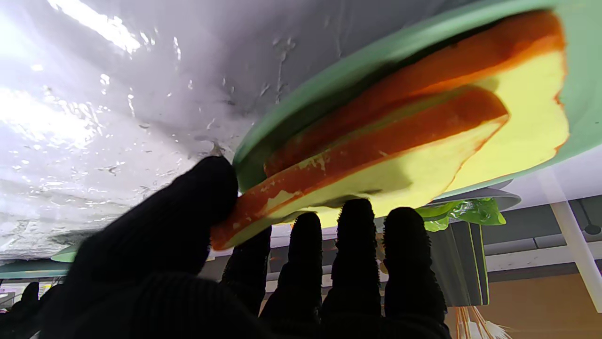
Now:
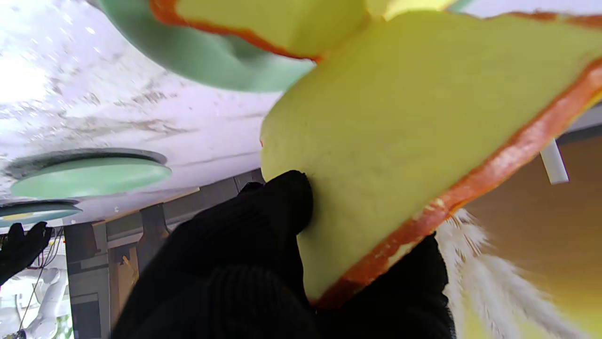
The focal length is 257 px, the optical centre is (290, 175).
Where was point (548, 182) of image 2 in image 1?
[594, 310]
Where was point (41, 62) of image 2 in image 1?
[143, 179]
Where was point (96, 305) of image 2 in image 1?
out of view
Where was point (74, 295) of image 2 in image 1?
out of view
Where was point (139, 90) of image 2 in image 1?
hidden
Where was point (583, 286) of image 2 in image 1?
out of view
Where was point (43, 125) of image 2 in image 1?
[111, 213]
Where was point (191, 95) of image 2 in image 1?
hidden
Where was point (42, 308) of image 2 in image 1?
out of view
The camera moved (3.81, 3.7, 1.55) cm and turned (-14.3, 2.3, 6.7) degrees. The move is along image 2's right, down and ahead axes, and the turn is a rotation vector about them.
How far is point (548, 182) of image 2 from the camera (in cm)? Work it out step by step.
Same point in image 1: (594, 310)
Lens distortion: too large to triangulate
Depth by eye ≈ 41.5 cm
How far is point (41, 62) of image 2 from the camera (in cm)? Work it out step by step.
Same point in image 1: (143, 179)
Lens distortion: too large to triangulate
Depth by eye ≈ 14.2 cm
